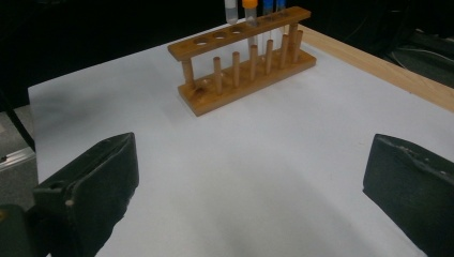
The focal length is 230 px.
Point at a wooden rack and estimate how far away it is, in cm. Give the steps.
Location: (213, 90)
Opposite edges: (185, 80), (300, 41)
Apparent size = √((300 - 185)² + (80 - 41)²) = 121 px
Physical size ≈ 19.4 cm
Depth = focal length · physical size / apparent size = 230 · 19.4 / 121 = 36.9 cm
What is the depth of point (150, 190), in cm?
26.0
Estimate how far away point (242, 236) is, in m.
0.222
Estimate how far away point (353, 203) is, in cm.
23.9
